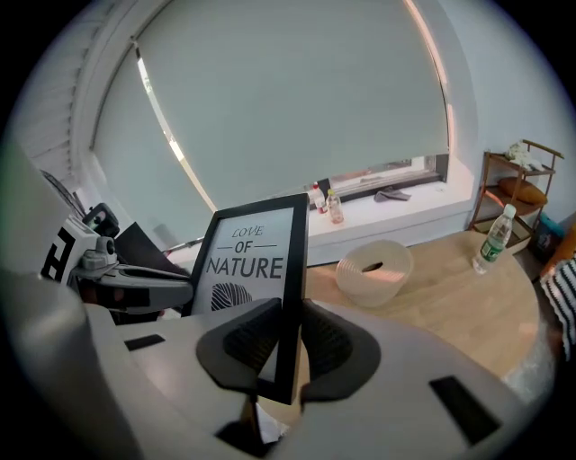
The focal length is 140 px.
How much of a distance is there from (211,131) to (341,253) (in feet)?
4.149

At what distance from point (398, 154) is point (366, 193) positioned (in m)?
0.387

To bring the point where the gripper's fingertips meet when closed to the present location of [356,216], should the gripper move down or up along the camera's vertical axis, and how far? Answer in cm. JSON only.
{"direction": "up", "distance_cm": 14.6}

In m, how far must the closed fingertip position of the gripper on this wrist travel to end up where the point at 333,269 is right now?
0.471

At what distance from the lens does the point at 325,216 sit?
0.963 meters

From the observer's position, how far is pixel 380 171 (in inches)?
46.29

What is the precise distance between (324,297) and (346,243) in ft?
1.698

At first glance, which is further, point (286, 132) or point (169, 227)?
point (169, 227)

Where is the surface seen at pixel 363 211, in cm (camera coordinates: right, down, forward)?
(51.1, -12.7, 87.1)

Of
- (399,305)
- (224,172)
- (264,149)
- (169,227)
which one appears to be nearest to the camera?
(399,305)

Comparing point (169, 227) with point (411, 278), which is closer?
point (411, 278)

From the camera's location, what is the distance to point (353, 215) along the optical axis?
879 millimetres

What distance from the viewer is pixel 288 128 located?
2.353 feet

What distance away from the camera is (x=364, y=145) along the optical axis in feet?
2.330

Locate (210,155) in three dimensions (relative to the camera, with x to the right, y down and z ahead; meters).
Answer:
(-0.589, -0.553, 0.858)

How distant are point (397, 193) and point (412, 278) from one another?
795 mm

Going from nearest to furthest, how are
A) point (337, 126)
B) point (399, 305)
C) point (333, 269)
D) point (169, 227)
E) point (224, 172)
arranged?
point (399, 305) < point (333, 269) < point (337, 126) < point (224, 172) < point (169, 227)

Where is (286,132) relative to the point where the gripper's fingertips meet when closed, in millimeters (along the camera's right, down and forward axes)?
(-9, -652, 625)

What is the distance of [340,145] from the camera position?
734 millimetres

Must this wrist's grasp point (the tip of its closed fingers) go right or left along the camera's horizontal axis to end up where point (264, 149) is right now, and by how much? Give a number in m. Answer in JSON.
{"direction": "left", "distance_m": 0.158}

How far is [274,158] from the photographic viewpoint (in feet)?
2.763

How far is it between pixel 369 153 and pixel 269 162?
2.164ft

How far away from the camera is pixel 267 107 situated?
644 mm

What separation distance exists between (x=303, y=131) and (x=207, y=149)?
0.698 meters

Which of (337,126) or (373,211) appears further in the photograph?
(373,211)

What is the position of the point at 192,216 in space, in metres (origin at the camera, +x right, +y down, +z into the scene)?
(-1.017, -0.136, 1.248)

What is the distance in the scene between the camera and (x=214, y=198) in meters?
1.082
